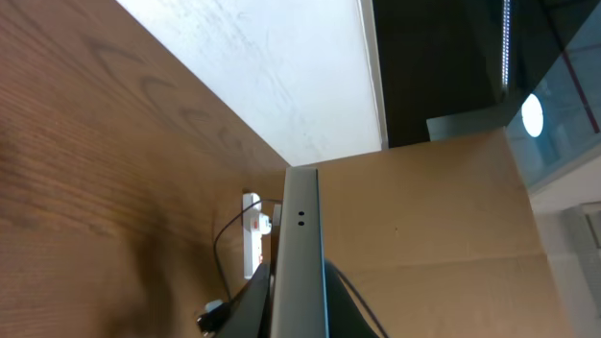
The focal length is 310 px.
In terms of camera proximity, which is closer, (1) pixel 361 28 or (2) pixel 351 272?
(1) pixel 361 28

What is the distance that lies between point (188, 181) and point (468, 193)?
879 mm

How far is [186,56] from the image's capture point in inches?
23.84

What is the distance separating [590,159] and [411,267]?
4.610 feet

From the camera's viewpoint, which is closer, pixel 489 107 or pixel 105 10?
pixel 105 10

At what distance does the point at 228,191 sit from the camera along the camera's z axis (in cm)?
72.2

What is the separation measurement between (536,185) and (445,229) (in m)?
1.74

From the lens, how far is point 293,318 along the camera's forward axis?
0.07 meters

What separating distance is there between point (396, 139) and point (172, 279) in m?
0.91

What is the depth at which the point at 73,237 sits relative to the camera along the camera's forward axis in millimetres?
354

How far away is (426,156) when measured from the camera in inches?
43.15

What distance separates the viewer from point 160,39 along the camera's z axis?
559mm

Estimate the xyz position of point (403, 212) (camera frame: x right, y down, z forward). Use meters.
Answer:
(0.355, 0.150, 1.069)

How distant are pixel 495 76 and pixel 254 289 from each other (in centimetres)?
102.0

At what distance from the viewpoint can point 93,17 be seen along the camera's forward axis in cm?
42.8

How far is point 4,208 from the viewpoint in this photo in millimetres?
296

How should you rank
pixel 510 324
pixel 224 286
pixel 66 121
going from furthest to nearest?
1. pixel 510 324
2. pixel 224 286
3. pixel 66 121

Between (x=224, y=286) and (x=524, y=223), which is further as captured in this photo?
(x=524, y=223)

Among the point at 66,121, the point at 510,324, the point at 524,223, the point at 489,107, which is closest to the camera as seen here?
the point at 66,121

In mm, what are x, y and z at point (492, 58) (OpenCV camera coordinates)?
(500, -288, 797)

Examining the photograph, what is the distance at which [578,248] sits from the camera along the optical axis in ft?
10.24

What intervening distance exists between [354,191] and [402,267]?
0.30 metres

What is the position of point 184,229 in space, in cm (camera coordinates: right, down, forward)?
(-20.3, 10.5, 54.8)
